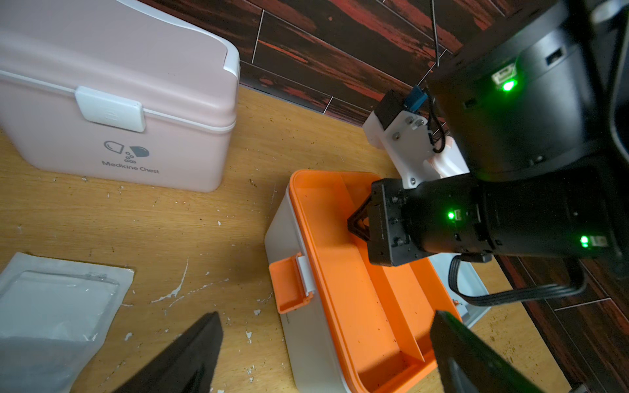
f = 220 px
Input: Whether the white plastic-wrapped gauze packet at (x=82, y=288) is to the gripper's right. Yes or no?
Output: No
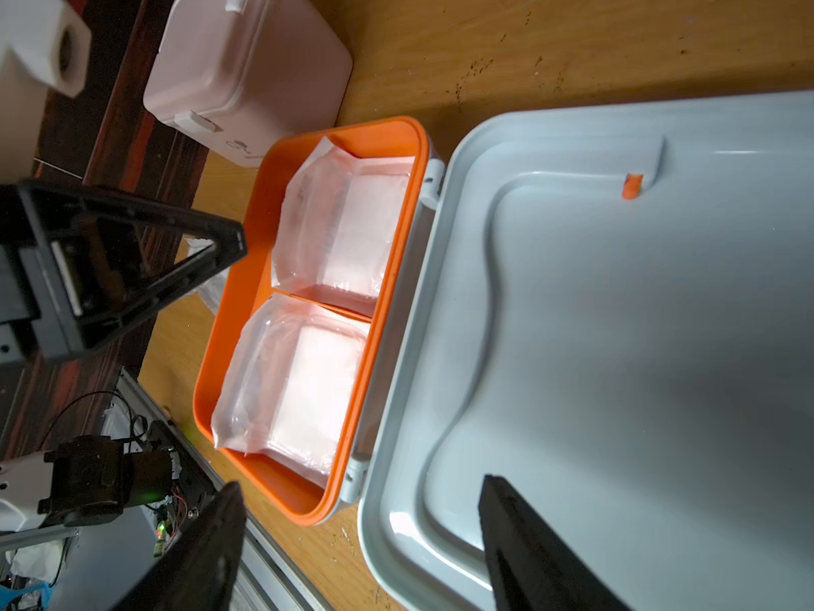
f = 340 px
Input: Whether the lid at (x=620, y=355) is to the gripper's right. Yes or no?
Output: Yes
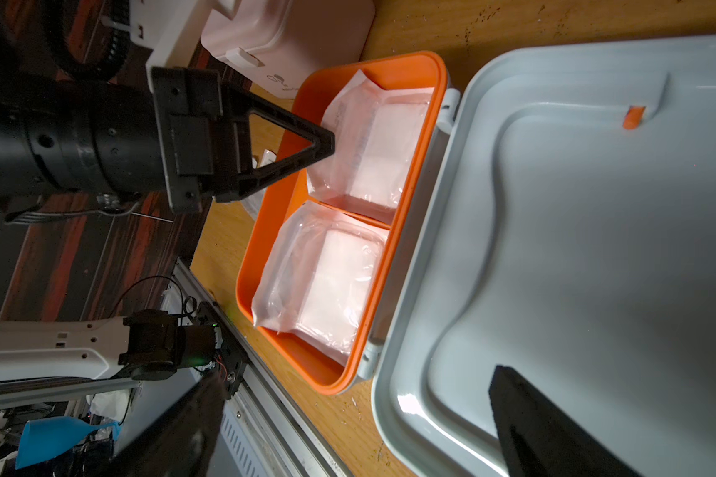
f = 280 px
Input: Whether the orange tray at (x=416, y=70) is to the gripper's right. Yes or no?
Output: Yes
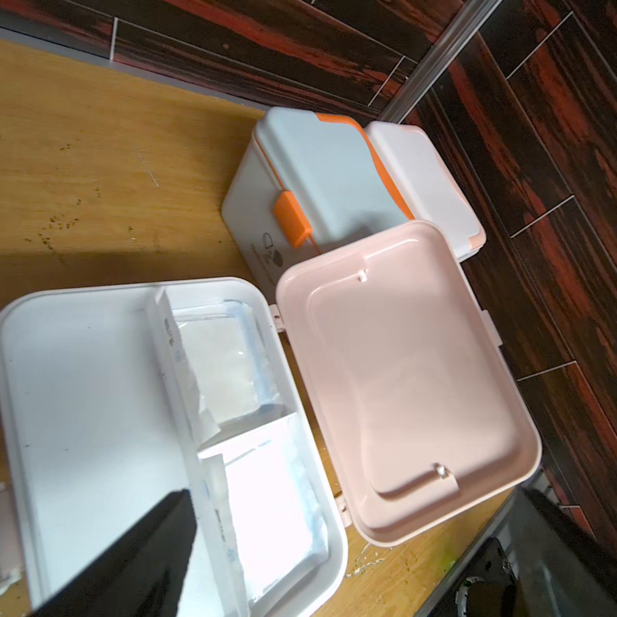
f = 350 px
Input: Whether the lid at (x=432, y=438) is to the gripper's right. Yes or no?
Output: Yes
